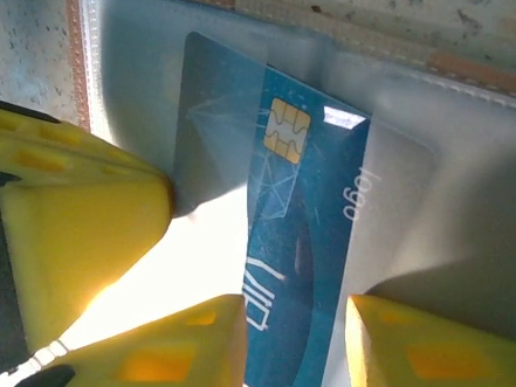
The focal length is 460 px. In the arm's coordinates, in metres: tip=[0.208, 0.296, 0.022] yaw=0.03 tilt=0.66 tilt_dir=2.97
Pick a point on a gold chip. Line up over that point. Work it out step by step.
Gold chip: pixel (286, 129)
Spot straight below the gripper: (317, 298)
Gap right in the picture: about -0.010 m
Gap up in the picture: about 0.036 m
Picture right, in the arm's axes = (cos(yaw), sin(yaw)) = (cos(0.03), sin(0.03)) = (1.000, 0.030)
Picture up, in the arm's axes = (-sin(yaw), cos(yaw)) = (-0.030, 1.000)
Move = gap right * picture right + gap up * picture up = -0.010 * (1.000, 0.030) + 0.036 * (-0.030, 1.000) = (-0.011, 0.036) m
New position = tip + move = (0.208, 0.296) + (-0.011, 0.036) = (0.197, 0.332) m
Distance to move = sqrt((-0.011)^2 + 0.036^2) = 0.038 m
Lined up already (within 0.02 m)? 0.038 >= 0.02, so no
